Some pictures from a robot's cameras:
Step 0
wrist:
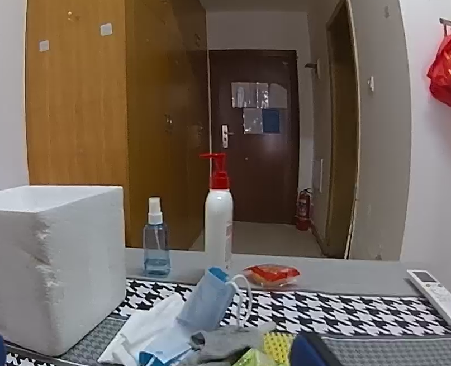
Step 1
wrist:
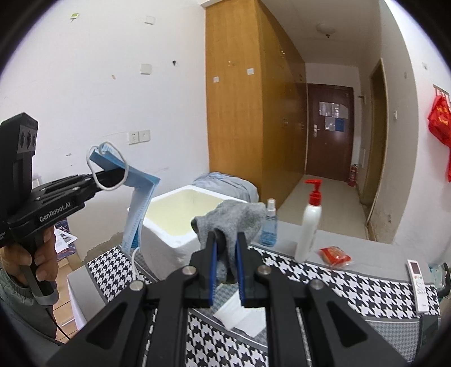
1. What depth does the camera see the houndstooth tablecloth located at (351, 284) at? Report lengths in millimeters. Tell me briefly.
Roughly 266 mm.
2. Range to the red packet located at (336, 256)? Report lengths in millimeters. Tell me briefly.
332 mm.
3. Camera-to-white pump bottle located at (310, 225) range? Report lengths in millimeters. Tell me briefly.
Estimated at 326 mm.
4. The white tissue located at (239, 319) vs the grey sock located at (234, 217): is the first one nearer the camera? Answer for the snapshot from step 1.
No
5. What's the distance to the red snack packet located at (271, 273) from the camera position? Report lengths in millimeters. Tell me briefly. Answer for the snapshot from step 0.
Somewhere near 510 mm.
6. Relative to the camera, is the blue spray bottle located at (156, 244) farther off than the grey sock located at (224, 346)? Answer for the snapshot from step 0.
Yes
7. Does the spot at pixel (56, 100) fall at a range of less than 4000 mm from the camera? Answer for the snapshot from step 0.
Yes
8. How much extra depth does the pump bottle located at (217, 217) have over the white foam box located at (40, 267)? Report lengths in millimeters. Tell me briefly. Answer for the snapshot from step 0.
I'd say 211 mm.
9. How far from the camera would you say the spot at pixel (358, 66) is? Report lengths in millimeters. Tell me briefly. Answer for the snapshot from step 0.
2033 mm or so.
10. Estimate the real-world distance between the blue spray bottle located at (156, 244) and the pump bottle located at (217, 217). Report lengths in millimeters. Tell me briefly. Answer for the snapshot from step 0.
Roughly 119 mm in a straight line.
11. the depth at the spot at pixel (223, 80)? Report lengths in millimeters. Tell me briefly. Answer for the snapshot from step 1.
1350 mm or so.
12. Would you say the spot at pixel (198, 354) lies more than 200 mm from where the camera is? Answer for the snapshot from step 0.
Yes
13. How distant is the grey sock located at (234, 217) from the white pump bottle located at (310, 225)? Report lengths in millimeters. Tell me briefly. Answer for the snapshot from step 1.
Looks like 268 mm.
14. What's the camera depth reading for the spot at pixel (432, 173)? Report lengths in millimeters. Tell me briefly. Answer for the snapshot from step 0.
The spot at pixel (432, 173) sits about 1297 mm away.
